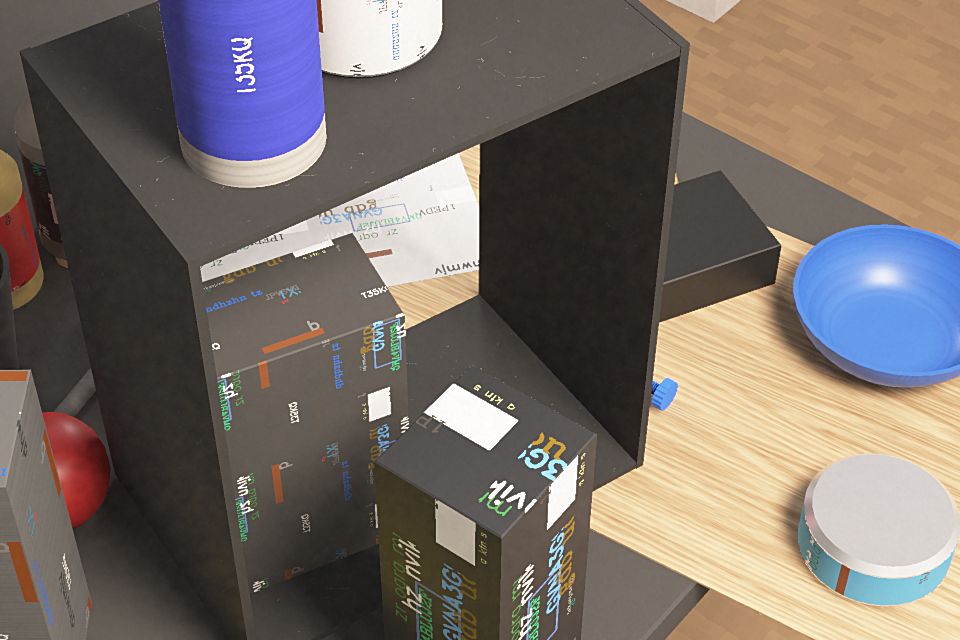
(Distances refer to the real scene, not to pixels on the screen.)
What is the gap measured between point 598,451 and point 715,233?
0.569 feet

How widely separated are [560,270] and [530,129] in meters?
0.088

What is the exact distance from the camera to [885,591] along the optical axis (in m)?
0.977

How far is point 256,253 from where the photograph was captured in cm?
117.8

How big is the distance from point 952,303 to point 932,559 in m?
0.219

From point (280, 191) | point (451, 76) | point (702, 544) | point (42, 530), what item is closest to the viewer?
point (280, 191)

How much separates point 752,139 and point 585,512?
67.93 inches

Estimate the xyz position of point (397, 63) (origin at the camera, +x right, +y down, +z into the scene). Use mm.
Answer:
(-37, -115, 812)

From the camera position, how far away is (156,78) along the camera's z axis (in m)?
0.817

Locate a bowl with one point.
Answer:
(884, 304)

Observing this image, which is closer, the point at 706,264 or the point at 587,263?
the point at 587,263

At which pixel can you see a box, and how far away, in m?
[307, 402], 0.902 m

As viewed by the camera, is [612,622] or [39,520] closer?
[39,520]

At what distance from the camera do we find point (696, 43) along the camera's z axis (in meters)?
2.663

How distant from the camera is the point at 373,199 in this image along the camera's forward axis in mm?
1214

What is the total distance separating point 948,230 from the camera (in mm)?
2393

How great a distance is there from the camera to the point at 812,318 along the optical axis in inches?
44.10

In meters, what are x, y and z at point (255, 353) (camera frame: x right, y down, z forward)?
(-0.108, 0.016, 0.872)

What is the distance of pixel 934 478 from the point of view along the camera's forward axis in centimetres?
100.9
